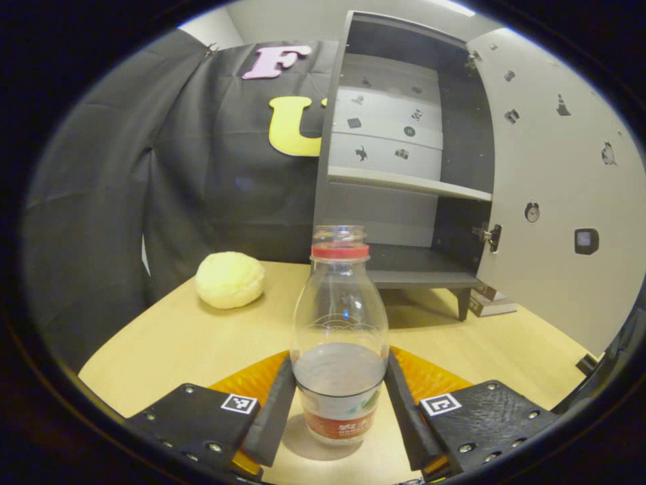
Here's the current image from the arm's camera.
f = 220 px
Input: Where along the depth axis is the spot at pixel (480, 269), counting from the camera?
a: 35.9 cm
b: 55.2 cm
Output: a
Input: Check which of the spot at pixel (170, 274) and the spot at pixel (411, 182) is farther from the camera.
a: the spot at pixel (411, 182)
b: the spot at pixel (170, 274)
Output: b
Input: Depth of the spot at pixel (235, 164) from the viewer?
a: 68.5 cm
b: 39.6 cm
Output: a
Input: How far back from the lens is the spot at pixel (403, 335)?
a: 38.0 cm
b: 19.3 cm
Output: a
